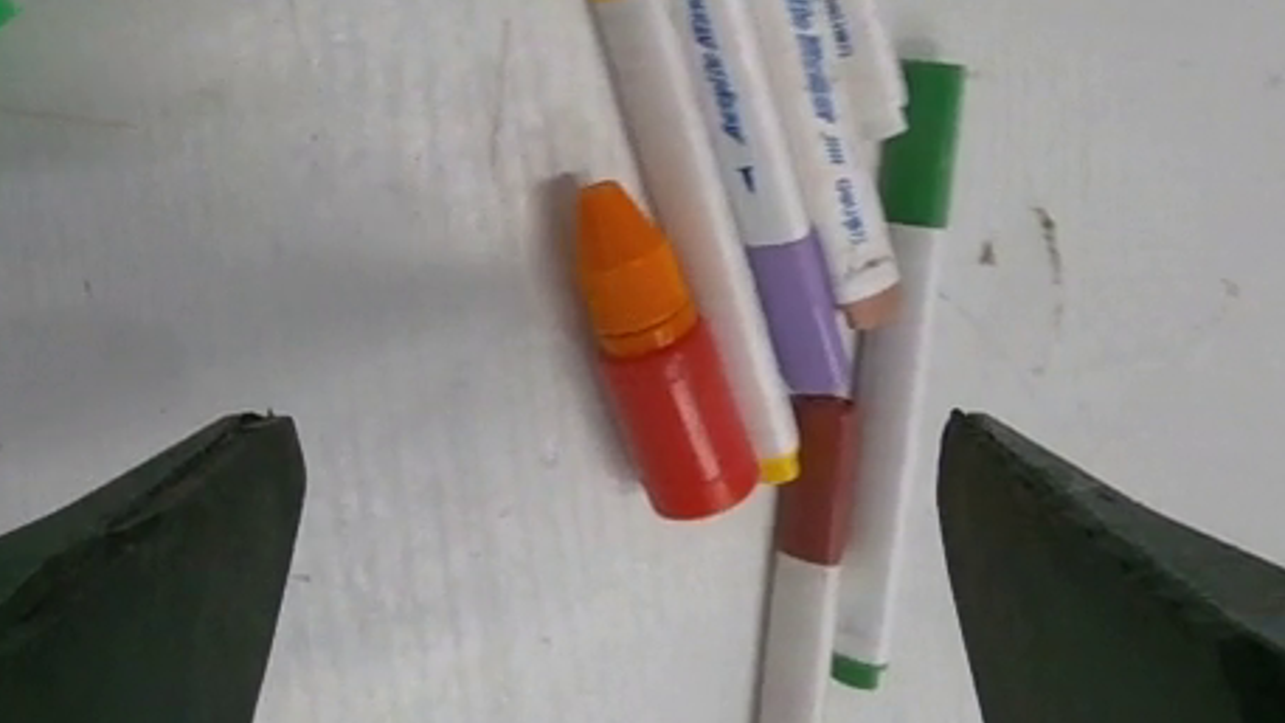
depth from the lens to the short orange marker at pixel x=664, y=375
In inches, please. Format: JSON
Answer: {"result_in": 7.9}
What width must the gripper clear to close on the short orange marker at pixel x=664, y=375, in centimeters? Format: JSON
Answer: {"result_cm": 1.9}
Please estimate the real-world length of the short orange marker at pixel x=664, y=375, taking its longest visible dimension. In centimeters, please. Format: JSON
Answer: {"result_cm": 5.9}
